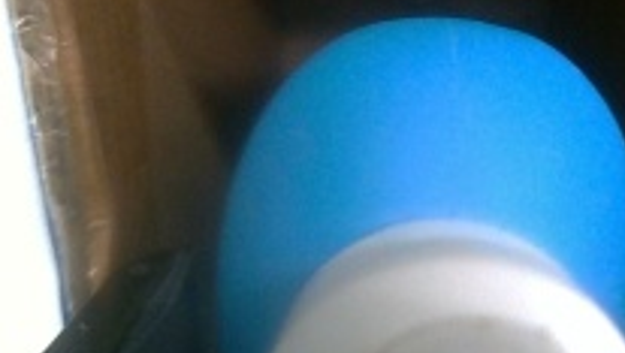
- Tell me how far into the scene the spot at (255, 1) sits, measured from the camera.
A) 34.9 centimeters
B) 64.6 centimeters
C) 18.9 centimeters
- C) 18.9 centimeters
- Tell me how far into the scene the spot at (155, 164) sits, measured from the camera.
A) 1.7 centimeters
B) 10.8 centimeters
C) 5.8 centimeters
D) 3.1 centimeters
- B) 10.8 centimeters
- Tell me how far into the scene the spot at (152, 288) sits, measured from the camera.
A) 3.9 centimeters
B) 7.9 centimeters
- B) 7.9 centimeters
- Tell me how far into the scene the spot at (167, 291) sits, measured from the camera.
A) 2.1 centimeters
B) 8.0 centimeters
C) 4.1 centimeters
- B) 8.0 centimeters
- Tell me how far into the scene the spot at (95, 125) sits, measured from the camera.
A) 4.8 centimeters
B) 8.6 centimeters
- B) 8.6 centimeters
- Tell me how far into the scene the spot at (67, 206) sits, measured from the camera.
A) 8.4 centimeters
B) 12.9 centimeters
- A) 8.4 centimeters
